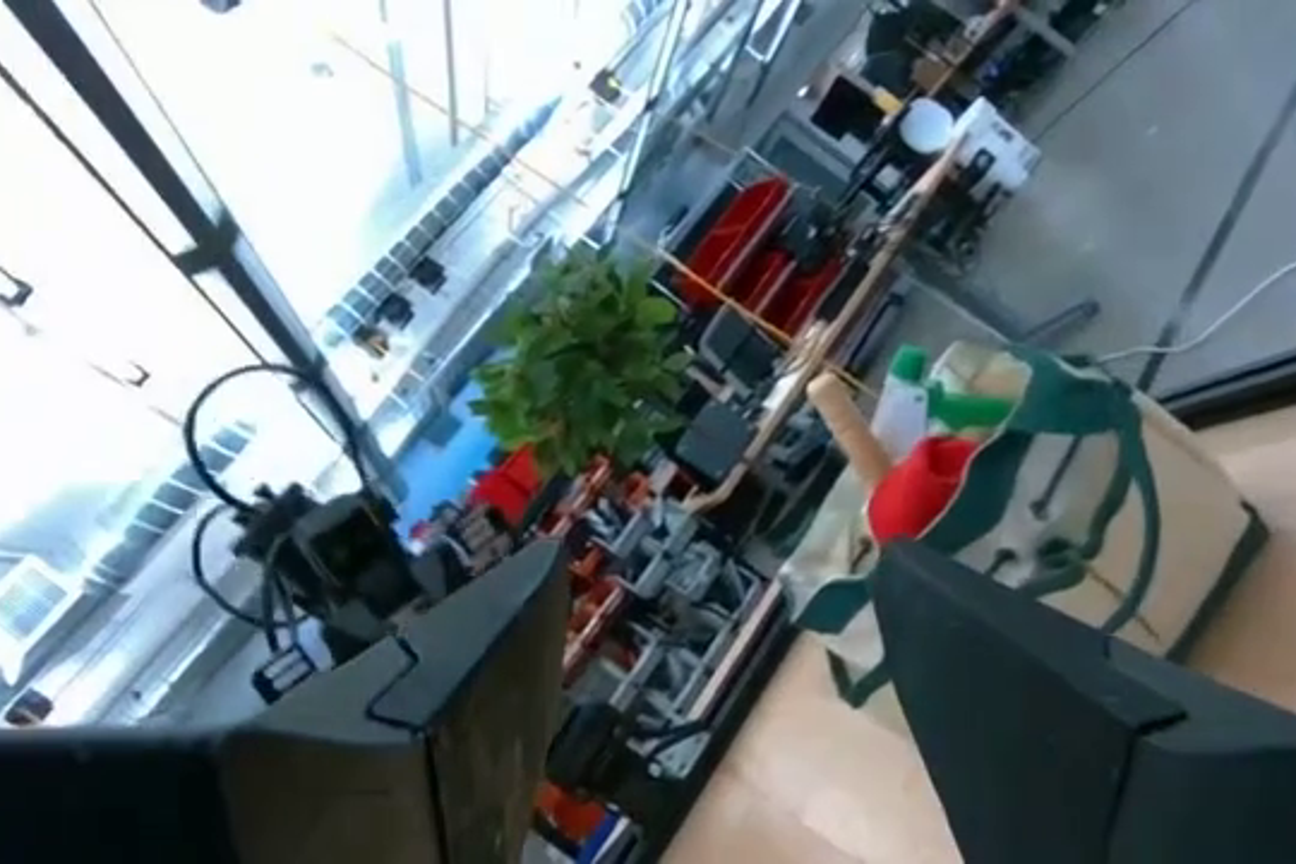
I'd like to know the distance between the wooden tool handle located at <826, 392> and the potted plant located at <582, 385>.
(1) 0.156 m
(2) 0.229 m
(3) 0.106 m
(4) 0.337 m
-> 4
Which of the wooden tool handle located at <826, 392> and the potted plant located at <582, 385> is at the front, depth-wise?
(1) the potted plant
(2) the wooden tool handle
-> 2
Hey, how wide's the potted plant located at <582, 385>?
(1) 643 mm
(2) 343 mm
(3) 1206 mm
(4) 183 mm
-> 4
